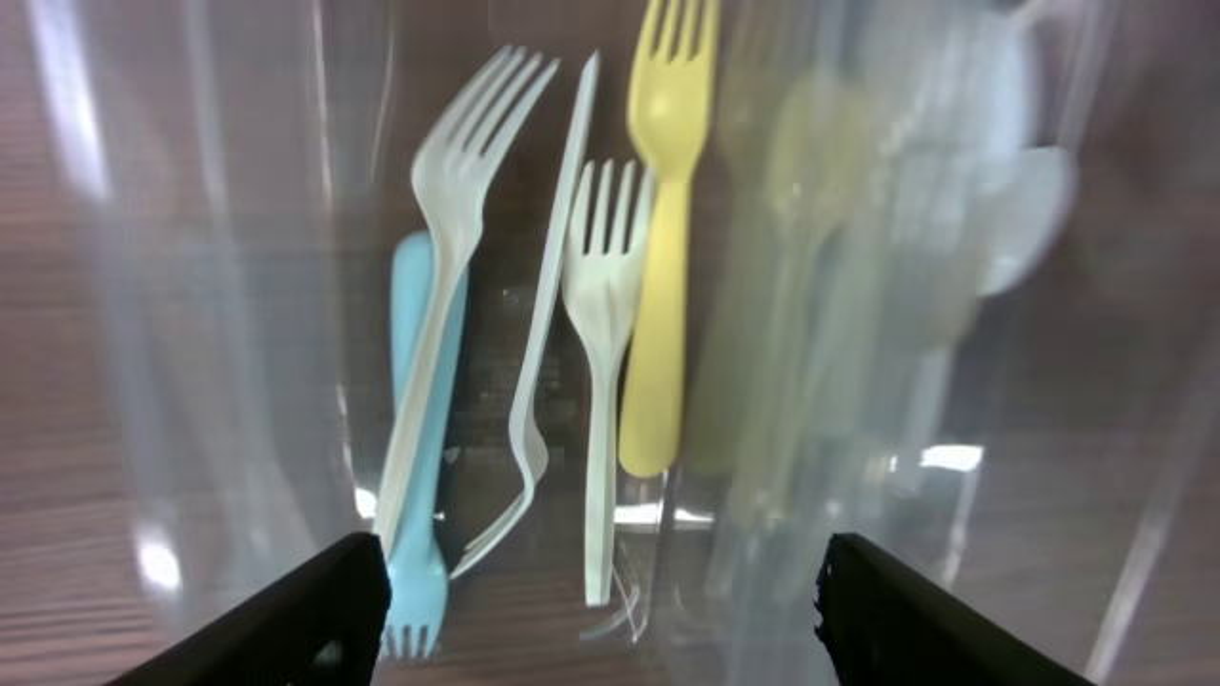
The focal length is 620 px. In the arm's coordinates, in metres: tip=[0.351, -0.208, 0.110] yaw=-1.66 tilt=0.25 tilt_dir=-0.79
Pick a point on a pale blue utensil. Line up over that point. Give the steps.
Pale blue utensil: pixel (416, 563)
Going straight down, the gripper lands at: (550, 352)
Offset right in the picture ≈ -0.049 m
Offset up in the picture ≈ -0.078 m
Picture right, in the arm's axes = (cos(yaw), sin(yaw)) = (cos(-1.66), sin(-1.66)) = (-0.089, -0.996)
Picture up, in the arm's axes = (-sin(yaw), cos(yaw)) = (0.996, -0.089)
Move = offset right * picture right + offset up * picture up = -0.049 * (-0.089, -0.996) + (-0.078) * (0.996, -0.089) = (-0.073, 0.056) m
Goal = tip + move = (0.351, -0.208) + (-0.073, 0.056) = (0.278, -0.152) m
Length of the move = sqrt((-0.073)^2 + 0.056^2) = 0.092 m
Already lined up (within 0.02 m)? 0.092 >= 0.02, so no
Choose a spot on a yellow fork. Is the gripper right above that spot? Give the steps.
Yellow fork: pixel (675, 54)
Going straight down, the gripper lands at: (550, 352)
Offset right in the picture ≈ 0.039 m
Offset up in the picture ≈ 0.093 m
Picture right, in the arm's axes = (cos(yaw), sin(yaw)) = (cos(-1.66), sin(-1.66)) = (-0.089, -0.996)
Picture up, in the arm's axes = (-sin(yaw), cos(yaw)) = (0.996, -0.089)
Move = offset right * picture right + offset up * picture up = 0.039 * (-0.089, -0.996) + 0.093 * (0.996, -0.089) = (0.089, -0.047) m
Goal = tip + move = (0.351, -0.208) + (0.089, -0.047) = (0.440, -0.255) m
Length of the move = sqrt(0.089^2 + (-0.047)^2) = 0.101 m
Lined up (within 0.02 m)? 0.101 >= 0.02, so no
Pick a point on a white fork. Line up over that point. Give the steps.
White fork: pixel (460, 155)
Going straight down, the gripper lands at: (550, 352)
Offset right in the picture ≈ -0.027 m
Offset up in the picture ≈ 0.063 m
Picture right, in the arm's axes = (cos(yaw), sin(yaw)) = (cos(-1.66), sin(-1.66)) = (-0.089, -0.996)
Picture up, in the arm's axes = (-sin(yaw), cos(yaw)) = (0.996, -0.089)
Move = offset right * picture right + offset up * picture up = -0.027 * (-0.089, -0.996) + 0.063 * (0.996, -0.089) = (0.065, 0.021) m
Goal = tip + move = (0.351, -0.208) + (0.065, 0.021) = (0.416, -0.187) m
Length of the move = sqrt(0.065^2 + 0.021^2) = 0.068 m
Already lined up (within 0.02 m)? 0.068 >= 0.02, so no
